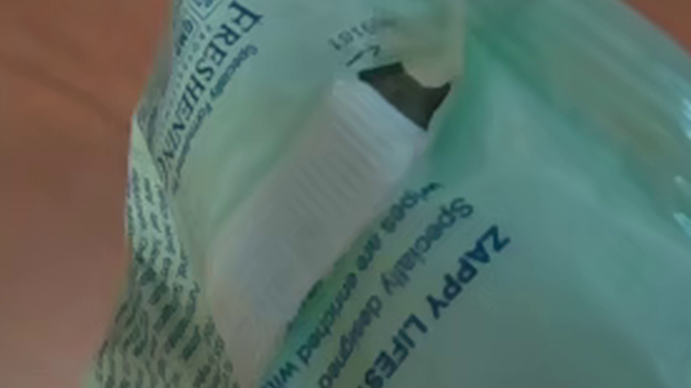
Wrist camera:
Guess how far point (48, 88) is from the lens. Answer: Point (48, 88) sits about 329 mm away.
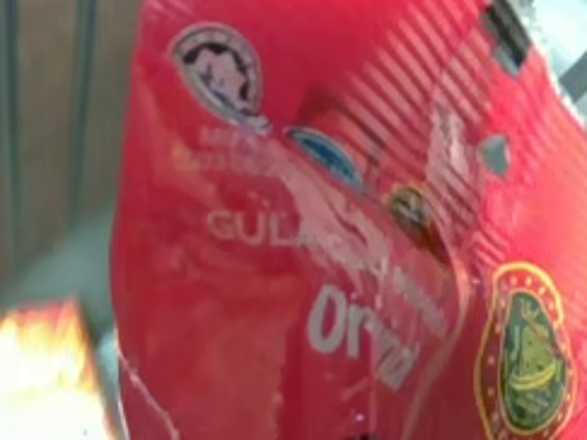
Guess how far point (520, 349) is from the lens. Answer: Point (520, 349) sits about 120 mm away.
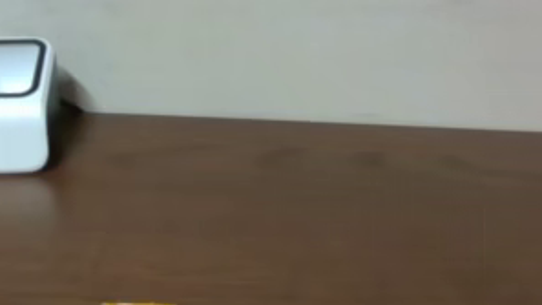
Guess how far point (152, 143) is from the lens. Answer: Point (152, 143) sits about 556 mm away.
